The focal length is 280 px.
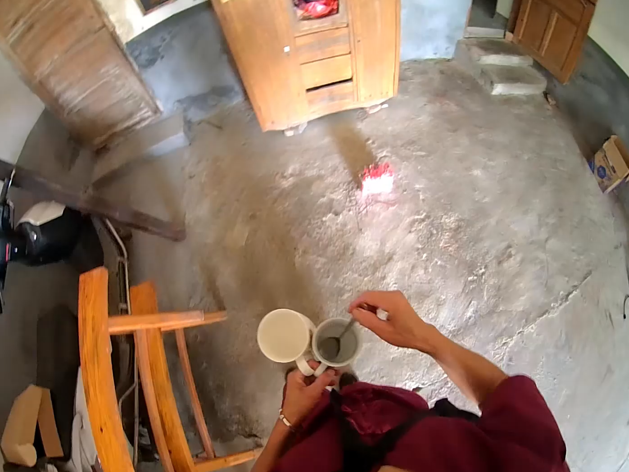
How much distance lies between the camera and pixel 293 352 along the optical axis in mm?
415

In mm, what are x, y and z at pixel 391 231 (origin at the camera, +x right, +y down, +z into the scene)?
(433, -26, 1514)

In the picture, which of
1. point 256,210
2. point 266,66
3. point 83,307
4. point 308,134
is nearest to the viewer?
point 83,307

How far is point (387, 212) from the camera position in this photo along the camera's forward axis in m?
1.579

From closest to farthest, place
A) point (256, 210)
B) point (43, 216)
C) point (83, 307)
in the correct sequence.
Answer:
point (83, 307) → point (43, 216) → point (256, 210)

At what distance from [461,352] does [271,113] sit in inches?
68.03

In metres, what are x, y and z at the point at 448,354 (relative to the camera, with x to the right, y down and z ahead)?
(0.193, 0.166, 0.333)

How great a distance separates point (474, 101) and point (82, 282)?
9.226ft

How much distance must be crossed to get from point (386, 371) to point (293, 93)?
5.503 feet

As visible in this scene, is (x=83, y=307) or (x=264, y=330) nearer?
(x=264, y=330)

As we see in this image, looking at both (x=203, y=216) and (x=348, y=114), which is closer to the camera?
(x=203, y=216)

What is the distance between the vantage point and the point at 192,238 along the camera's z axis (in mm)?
1650

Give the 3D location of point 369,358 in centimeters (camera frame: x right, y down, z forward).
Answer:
(27.5, 59.8, 124.2)

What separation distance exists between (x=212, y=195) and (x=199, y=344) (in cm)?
99.9

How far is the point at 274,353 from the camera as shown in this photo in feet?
1.372

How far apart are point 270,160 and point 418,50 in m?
1.699

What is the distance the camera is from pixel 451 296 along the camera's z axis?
1314 mm

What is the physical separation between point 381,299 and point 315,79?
1.579 metres

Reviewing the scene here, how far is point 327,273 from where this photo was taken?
4.694 ft

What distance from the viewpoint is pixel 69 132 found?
1.636 meters

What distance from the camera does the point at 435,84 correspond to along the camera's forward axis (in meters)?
1.941

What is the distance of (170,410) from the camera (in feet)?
2.483

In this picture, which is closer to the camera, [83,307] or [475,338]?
[83,307]
